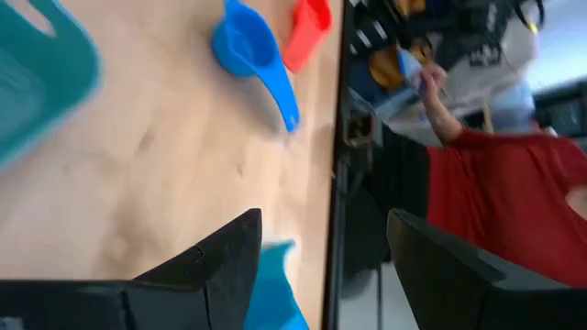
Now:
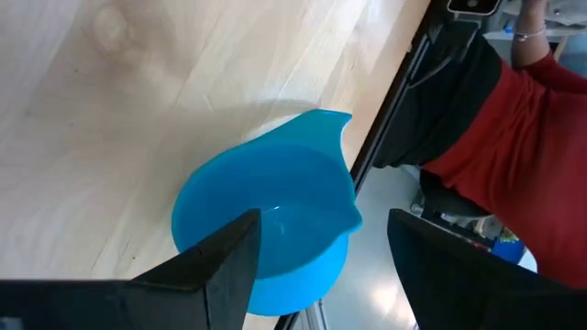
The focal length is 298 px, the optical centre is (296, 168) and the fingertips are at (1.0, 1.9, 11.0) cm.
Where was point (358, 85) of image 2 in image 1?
[297, 215]
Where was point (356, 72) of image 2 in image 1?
[292, 208]
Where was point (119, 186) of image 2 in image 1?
out of view
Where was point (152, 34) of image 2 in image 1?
[143, 241]
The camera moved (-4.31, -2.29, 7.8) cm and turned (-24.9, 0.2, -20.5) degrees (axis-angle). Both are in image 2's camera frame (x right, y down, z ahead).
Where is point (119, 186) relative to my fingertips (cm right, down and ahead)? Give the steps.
In image 1: out of view, so can't triangulate
Depth: about 13.6 cm
Right of the camera = (x - centre x) * depth / focal length = (119 - 296) * 13.6 / 298 = -8.1 cm
Down from the camera = (y - centre y) * depth / focal length = (186 - 168) * 13.6 / 298 = 0.8 cm
Offset = (right, down, depth) - fingertips = (-8.1, 0.8, 13.6) - (1.0, 1.9, 11.0) = (-9.1, -1.1, 2.6) cm
Is that point where the fingertips would close? no
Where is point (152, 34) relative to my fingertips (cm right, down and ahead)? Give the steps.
In image 1: (143, 241)
Lens distortion: small, but there's too little parallax to triangulate reliably
Depth: about 12.7 cm
Right of the camera = (x - centre x) * depth / focal length = (152 - 296) * 12.7 / 298 = -6.1 cm
Down from the camera = (y - centre y) * depth / focal length = (34 - 168) * 12.7 / 298 = -5.7 cm
Offset = (right, down, depth) - fingertips = (-6.1, -5.7, 12.7) - (1.0, 1.9, 11.0) = (-7.1, -7.6, 1.7) cm
Is that point where the fingertips would close? no
